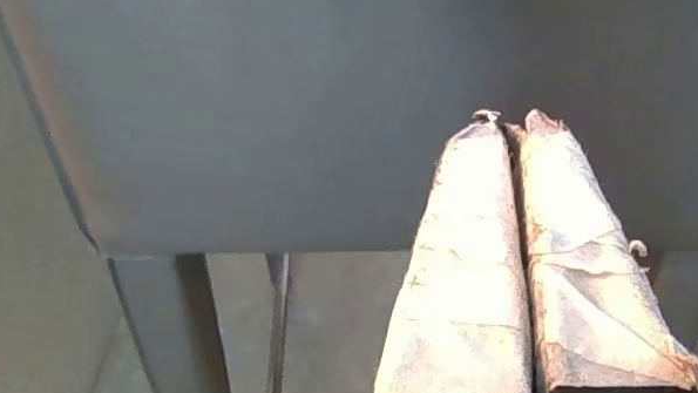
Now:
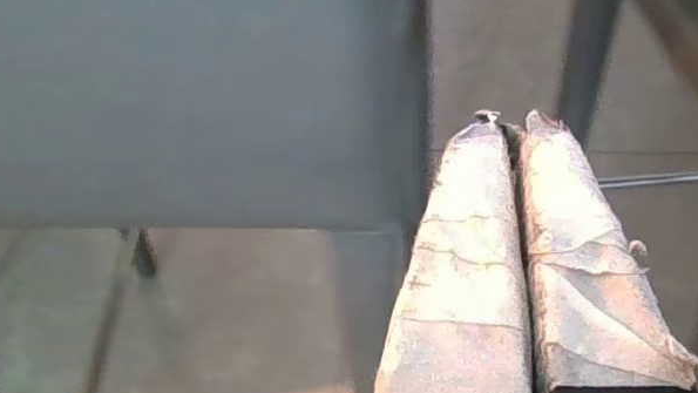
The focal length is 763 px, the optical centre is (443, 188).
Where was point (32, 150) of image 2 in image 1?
[400, 173]
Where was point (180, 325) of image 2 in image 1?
[325, 336]
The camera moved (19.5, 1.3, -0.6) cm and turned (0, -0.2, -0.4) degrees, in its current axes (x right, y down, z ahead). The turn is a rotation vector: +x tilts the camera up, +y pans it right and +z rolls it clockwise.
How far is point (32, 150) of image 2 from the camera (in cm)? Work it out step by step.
In image 1: (400, 173)
Lens distortion: small
With the camera's turn undone = (400, 173) rotated by (0, 0.2, 0.4) degrees = (403, 173)
Shift in x = 403 - 32 = 371 px
Pixels from centre = 403 - 443 = -40 px
Depth = (focal length * move right - pixels from centre * move ahead) / shift = (763 * 19.5 - (-40) * (-0.6)) / 371 = (14878.5 - 24) / 371 = 14854.5 / 371 = 40.0 cm
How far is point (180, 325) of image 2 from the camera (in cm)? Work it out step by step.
In image 1: (325, 336)
Lens distortion: small
With the camera's turn undone = (325, 336) rotated by (0, 0.2, 0.4) degrees = (327, 335)
Shift in x = 327 - 180 = 147 px
Pixels from centre = 327 - 443 = -116 px
Depth = (focal length * move right - pixels from centre * move ahead) / shift = (763 * 19.5 - (-116) * (-0.6)) / 147 = (14878.5 - 69.6) / 147 = 14808.9 / 147 = 100.7 cm
